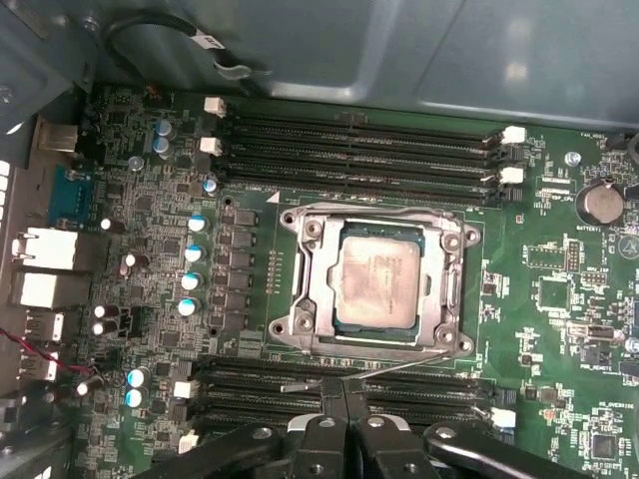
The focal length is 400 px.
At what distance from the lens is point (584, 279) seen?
8.00 inches

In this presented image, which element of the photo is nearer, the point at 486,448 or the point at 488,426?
the point at 486,448

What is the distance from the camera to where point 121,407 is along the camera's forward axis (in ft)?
0.634

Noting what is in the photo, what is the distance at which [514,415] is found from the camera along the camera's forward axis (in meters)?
0.179

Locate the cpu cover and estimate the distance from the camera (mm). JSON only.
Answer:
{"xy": [312, 275], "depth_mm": 195}

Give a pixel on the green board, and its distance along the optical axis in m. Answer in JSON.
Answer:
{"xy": [559, 298], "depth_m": 0.202}

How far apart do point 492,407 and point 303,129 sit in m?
0.164

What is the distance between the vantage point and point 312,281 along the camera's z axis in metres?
0.195

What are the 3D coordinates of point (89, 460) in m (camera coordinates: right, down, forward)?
(-0.111, 0.106, 0.191)

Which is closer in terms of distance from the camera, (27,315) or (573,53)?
(573,53)

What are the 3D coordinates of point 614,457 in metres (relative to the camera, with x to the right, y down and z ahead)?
(0.149, 0.107, 0.196)

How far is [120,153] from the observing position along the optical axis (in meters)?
0.204

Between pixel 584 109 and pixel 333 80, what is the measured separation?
12.4cm

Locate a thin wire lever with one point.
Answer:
(401,366)

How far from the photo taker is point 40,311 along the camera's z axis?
0.181 meters

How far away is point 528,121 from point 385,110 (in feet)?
0.248

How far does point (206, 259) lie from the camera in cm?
20.0

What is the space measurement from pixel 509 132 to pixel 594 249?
78 mm

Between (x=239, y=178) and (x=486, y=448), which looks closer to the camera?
(x=486, y=448)

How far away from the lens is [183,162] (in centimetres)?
20.4
